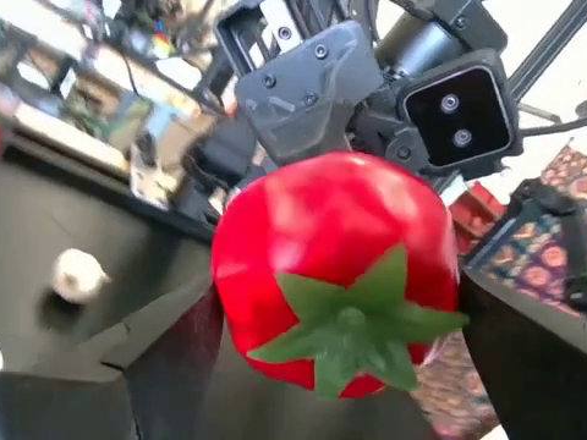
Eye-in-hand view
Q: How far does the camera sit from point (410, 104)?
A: 19.4 cm, roughly.
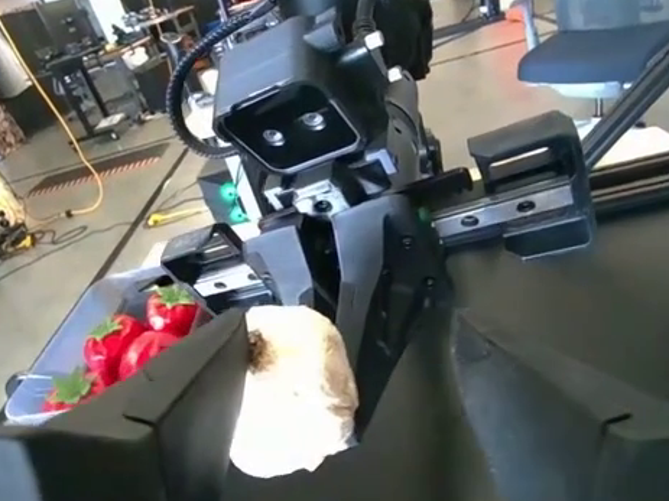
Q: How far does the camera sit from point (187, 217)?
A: 293.4 cm, roughly.
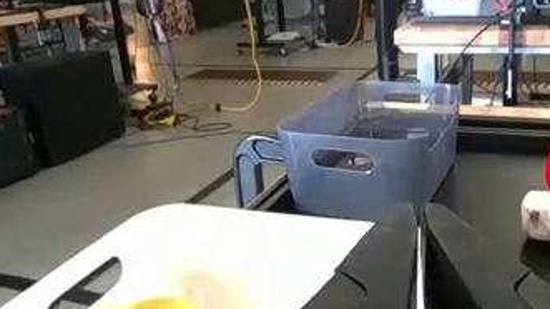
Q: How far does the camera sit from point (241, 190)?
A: 61.9 cm, roughly.
